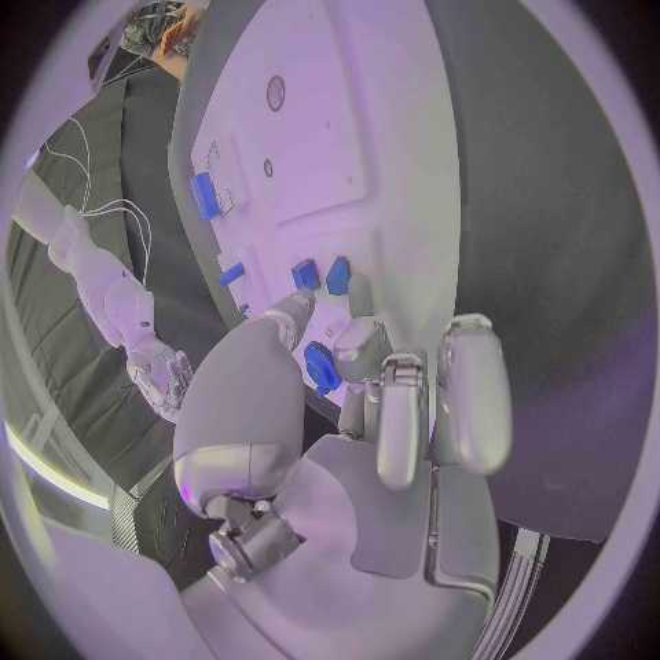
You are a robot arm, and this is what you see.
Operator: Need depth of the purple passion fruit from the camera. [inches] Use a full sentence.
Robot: No purple passion fruit in view, so I can't say.
Operator: Find the round blue gear and give the pixel.
Robot: (319, 369)
